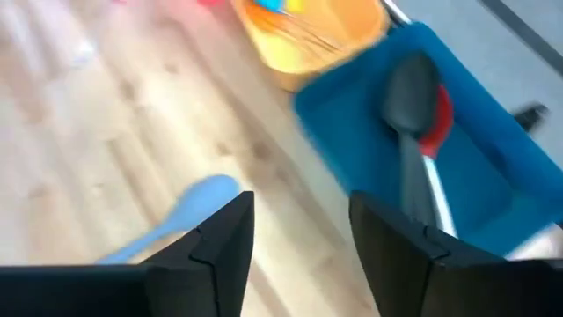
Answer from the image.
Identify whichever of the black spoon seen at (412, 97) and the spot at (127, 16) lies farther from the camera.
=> The spot at (127, 16).
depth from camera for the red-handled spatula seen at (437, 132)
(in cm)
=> Approx. 33.9 centimetres.
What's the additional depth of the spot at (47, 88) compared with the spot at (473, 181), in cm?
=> Approx. 6.0 centimetres.
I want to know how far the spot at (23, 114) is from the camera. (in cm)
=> Approx. 39.7 centimetres.
